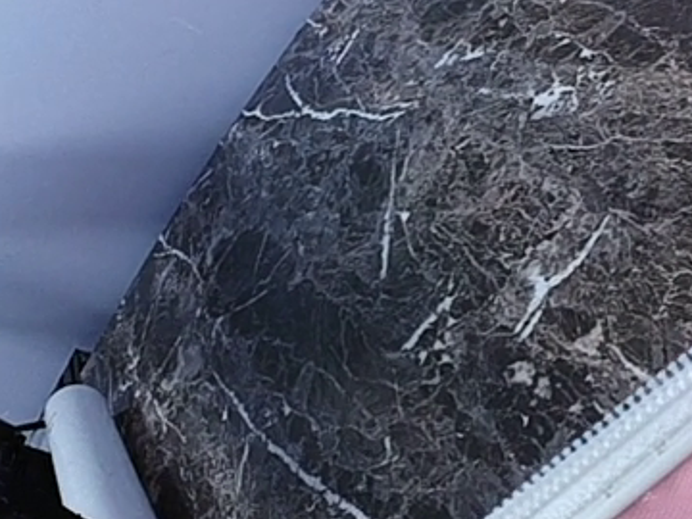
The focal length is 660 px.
Query: How far off is point x=237, y=427 from point x=206, y=408, in centimetres?
Result: Roughly 5.1 cm in a straight line.
Query: Camera-to-point x=168, y=516 range, in centimetres?
Result: It's about 45.2 cm away.
Query: Compare the depth of point x=206, y=408 and point x=458, y=318; which is closer to the camera?
Result: The nearer one is point x=458, y=318.
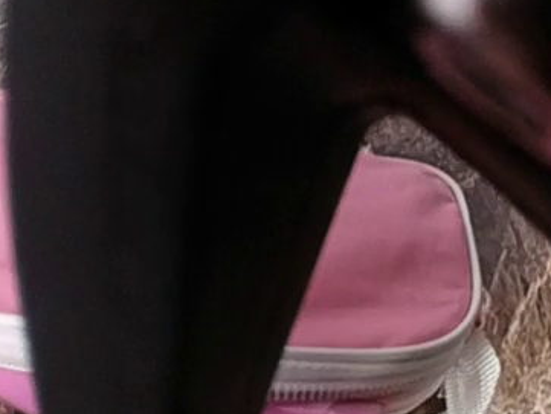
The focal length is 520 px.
Query: How far off is point x=327, y=359 from point x=370, y=174, in centimetres?
Result: Roughly 6.8 cm in a straight line.
Query: Camera-to-point x=527, y=381 range, in centimetres?
Result: It's about 13.4 cm away.
Query: Compare the depth of point x=327, y=359 and point x=486, y=405; which is closer to the camera?
Result: The nearer one is point x=327, y=359.
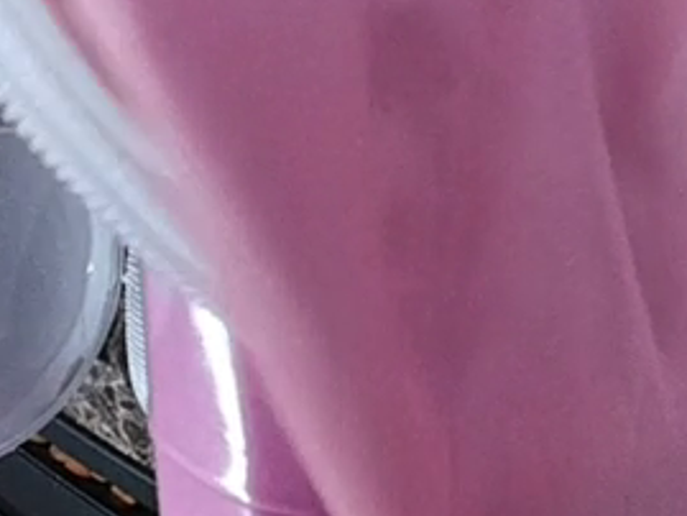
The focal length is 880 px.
Query: How far off is point x=504, y=200 from point x=560, y=466, in centimetres?
Result: Roughly 3.6 cm in a straight line.
Query: Camera-to-point x=264, y=361 range, in centimetres?
Result: It's about 8.9 cm away.
Query: Compare the depth of point x=85, y=486 and point x=504, y=200; which is closer to the camera?
Result: The nearer one is point x=504, y=200.
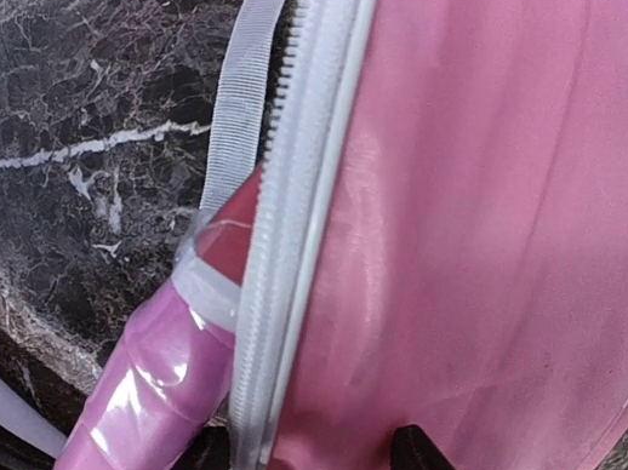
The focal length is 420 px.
Query: How far off is point x=284, y=51 from point x=43, y=141, in centimetres?
Result: Roughly 13.5 cm in a straight line.
Query: Camera-to-point x=116, y=28 range, in centimetres?
Result: It's about 16.2 cm away.
Query: Compare the depth of point x=273, y=68 and point x=43, y=141; which is closer to the camera?
Result: The nearer one is point x=273, y=68.
